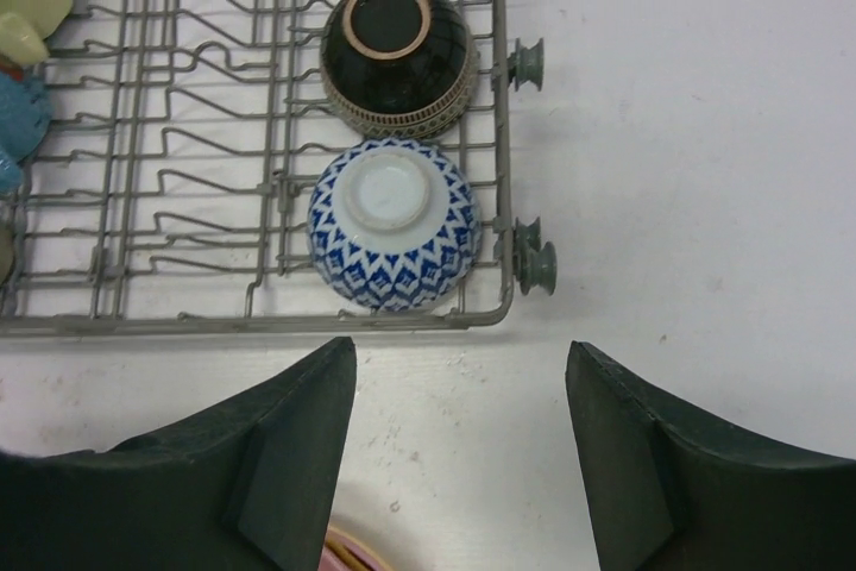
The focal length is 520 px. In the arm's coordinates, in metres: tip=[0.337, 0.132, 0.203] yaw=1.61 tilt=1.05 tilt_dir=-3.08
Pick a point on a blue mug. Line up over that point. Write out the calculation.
Blue mug: pixel (8, 98)
Where the gripper would land: (473, 364)
Error right in the image ≈ -0.310 m
Error up in the image ≈ 0.173 m
Image right, in the arm's axes = (cos(yaw), sin(yaw)) = (cos(1.61), sin(1.61)) = (-0.039, 0.999)
Image up, in the arm's axes = (-sin(yaw), cos(yaw)) = (-0.999, -0.039)
Move = error right × image right + error up × image up = -0.310 × (-0.039, 0.999) + 0.173 × (-0.999, -0.039) = (-0.161, -0.316) m
Goal = tip + move = (0.337, 0.132) + (-0.161, -0.316) = (0.176, -0.184) m
Distance to move = √((-0.161)² + (-0.316)²) = 0.355 m
Lined up to begin with (within 0.02 m)? 0.355 ≥ 0.02, so no
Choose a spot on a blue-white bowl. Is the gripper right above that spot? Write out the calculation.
Blue-white bowl: pixel (394, 211)
Where the gripper would land: (473, 364)
Error right in the image ≈ -0.044 m
Error up in the image ≈ 0.085 m
Image right, in the arm's axes = (cos(yaw), sin(yaw)) = (cos(1.61), sin(1.61)) = (-0.039, 0.999)
Image up, in the arm's axes = (-sin(yaw), cos(yaw)) = (-0.999, -0.039)
Move = error right × image right + error up × image up = -0.044 × (-0.039, 0.999) + 0.085 × (-0.999, -0.039) = (-0.083, -0.047) m
Goal = tip + move = (0.337, 0.132) + (-0.083, -0.047) = (0.254, 0.085) m
Distance to move = √((-0.083)² + (-0.047)²) = 0.095 m
Lined up (within 0.02 m)? 0.095 ≥ 0.02, so no
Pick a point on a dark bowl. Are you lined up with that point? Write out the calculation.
Dark bowl: pixel (397, 54)
Where the gripper would land: (473, 364)
Error right in the image ≈ -0.045 m
Error up in the image ≈ 0.184 m
Image right, in the arm's axes = (cos(yaw), sin(yaw)) = (cos(1.61), sin(1.61)) = (-0.039, 0.999)
Image up, in the arm's axes = (-sin(yaw), cos(yaw)) = (-0.999, -0.039)
Move = error right × image right + error up × image up = -0.045 × (-0.039, 0.999) + 0.184 × (-0.999, -0.039) = (-0.182, -0.052) m
Goal = tip + move = (0.337, 0.132) + (-0.182, -0.052) = (0.155, 0.080) m
Distance to move = √((-0.182)² + (-0.052)²) = 0.189 m
Lined up (within 0.02 m)? 0.189 ≥ 0.02, so no
